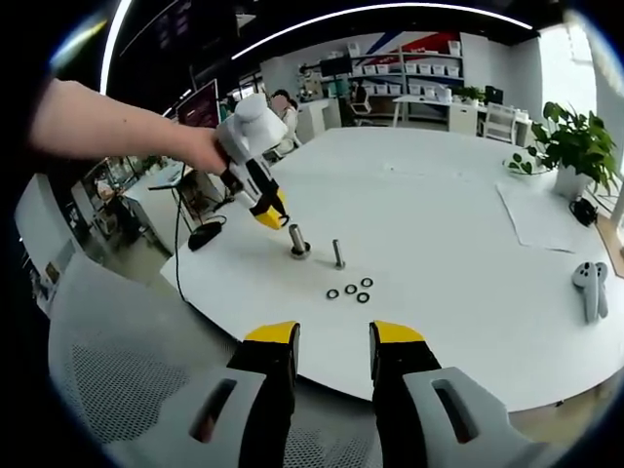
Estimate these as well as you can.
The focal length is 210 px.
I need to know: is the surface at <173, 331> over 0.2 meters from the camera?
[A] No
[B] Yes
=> B
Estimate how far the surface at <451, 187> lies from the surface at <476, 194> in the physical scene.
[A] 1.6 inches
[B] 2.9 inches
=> B
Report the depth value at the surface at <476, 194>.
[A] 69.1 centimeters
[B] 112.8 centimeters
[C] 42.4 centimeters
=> C
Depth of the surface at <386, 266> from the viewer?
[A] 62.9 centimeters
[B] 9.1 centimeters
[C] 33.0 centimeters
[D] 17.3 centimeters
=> C
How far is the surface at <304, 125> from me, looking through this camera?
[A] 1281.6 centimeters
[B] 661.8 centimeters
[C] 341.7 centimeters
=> C
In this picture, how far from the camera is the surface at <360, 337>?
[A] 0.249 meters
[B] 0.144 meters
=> A
